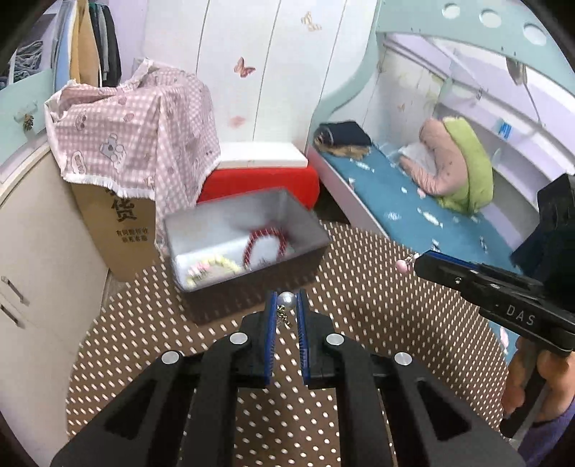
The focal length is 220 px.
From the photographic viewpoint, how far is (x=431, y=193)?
1163 mm

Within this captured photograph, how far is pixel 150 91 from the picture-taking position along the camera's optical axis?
17.39 inches

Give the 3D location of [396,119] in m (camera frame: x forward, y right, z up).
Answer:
(1.459, 0.882, 0.995)

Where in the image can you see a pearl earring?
[285, 299]

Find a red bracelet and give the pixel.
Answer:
[266,240]

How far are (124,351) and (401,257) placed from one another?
0.378m

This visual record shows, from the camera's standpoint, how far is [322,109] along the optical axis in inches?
51.07

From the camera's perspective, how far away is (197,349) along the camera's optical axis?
0.575 feet

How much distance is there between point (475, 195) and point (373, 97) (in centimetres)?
99.1

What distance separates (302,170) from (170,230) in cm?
111.6

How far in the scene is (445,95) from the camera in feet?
4.179

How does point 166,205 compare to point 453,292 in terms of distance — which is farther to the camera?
point 166,205

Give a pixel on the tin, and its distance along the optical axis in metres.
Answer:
[248, 244], 0.273 metres

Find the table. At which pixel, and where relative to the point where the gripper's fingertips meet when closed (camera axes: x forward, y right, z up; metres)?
(358, 287), offset (0.126, 0.085, -0.022)

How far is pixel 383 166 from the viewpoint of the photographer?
1347mm

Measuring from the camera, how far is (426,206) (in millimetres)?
1081

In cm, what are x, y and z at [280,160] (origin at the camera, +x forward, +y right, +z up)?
(119.5, -4.8, 45.6)

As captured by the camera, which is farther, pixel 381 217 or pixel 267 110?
pixel 267 110

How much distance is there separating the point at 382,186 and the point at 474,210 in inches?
29.43

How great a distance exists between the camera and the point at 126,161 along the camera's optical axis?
18.91 inches

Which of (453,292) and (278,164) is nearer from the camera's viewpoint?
(453,292)
